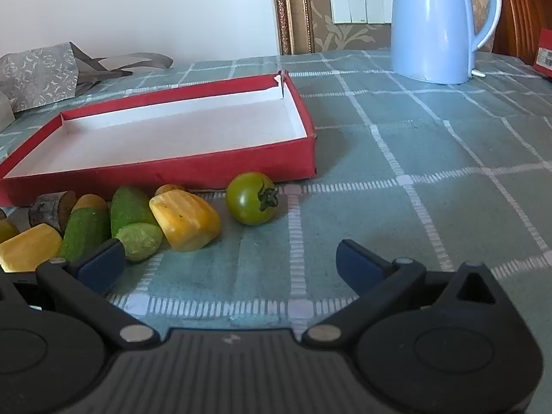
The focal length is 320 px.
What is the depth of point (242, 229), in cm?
21.3
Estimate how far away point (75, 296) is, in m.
0.069
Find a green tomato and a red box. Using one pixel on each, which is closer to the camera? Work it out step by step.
Green tomato: pixel (251, 194), depth ≈ 20.1 cm
Red box: pixel (193, 136), depth ≈ 34.3 cm
Comparison: 20.1 < 34.3
Closer: green tomato
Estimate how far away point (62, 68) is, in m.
0.570
